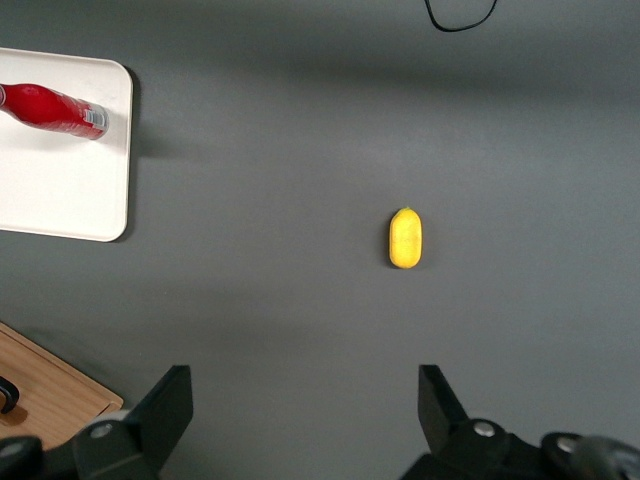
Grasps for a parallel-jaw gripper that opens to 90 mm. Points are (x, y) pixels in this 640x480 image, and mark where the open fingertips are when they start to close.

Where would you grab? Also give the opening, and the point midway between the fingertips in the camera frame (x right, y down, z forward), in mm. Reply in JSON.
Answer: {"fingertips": [[381, 237], [424, 236]], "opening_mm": 64, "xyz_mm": [115, -5, 567]}

